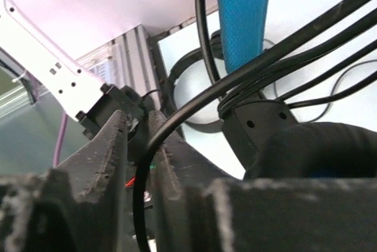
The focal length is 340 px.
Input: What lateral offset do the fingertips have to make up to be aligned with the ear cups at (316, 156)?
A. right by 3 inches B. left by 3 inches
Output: A
